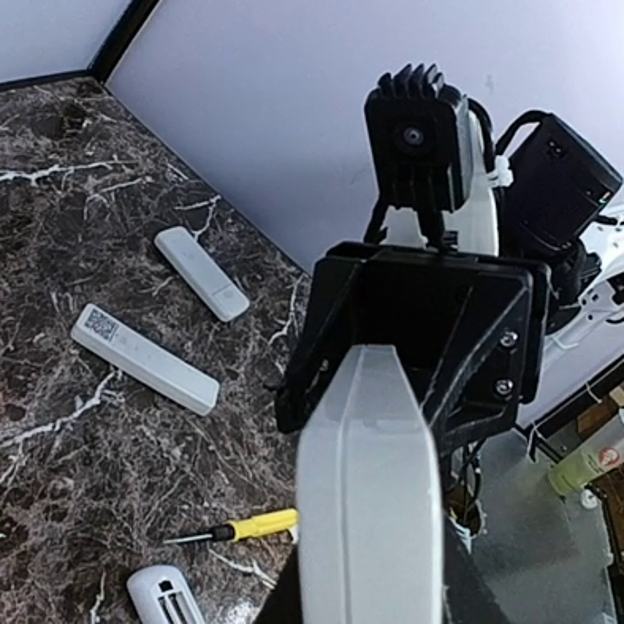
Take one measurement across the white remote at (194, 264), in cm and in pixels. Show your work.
Physical size ≈ 13.7 cm
Edges: (163, 229), (239, 315)
Apparent size = √((239 - 163)² + (315 - 229)²) = 115 px
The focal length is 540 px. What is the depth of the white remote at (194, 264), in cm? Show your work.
Distance from the camera = focal length · physical size / apparent size = 540 · 13.7 / 115 = 64.3 cm
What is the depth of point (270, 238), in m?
0.90
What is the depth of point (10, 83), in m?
0.60
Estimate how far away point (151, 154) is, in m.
0.74
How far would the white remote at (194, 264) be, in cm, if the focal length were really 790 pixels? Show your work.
Distance from the camera = focal length · physical size / apparent size = 790 · 13.7 / 115 = 94.1 cm
